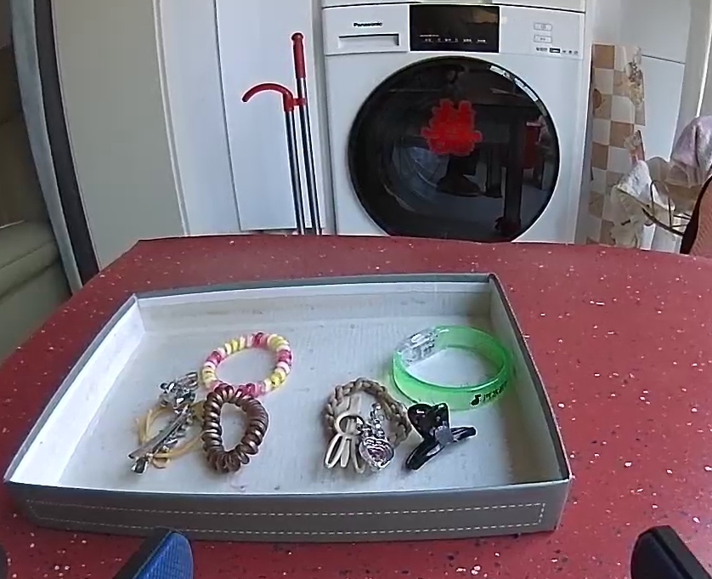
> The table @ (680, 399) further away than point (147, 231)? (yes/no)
No
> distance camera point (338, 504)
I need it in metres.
~0.21 m
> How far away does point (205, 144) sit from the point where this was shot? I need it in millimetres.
~1146 mm
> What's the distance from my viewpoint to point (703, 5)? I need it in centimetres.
~85 cm
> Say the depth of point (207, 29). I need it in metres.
~1.11 m
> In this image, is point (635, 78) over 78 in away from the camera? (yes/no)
No
